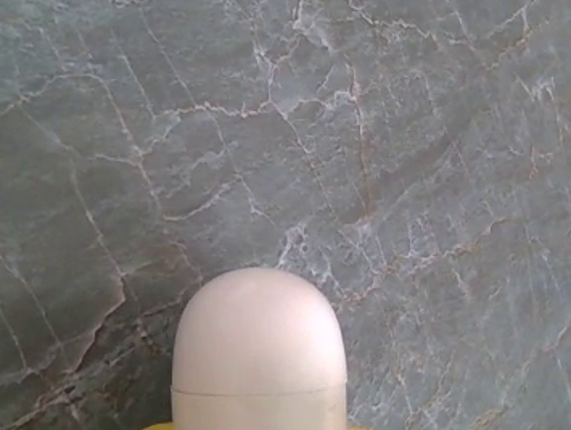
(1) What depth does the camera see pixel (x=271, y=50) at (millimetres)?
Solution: 150 mm or so.
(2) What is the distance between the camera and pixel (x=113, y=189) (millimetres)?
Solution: Roughly 116 mm from the viewpoint.
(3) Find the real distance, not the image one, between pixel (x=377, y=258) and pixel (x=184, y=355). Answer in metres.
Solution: 0.103 m or so.
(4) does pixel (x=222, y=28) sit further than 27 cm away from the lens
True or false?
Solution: False.
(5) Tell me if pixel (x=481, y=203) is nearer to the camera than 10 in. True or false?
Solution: True.
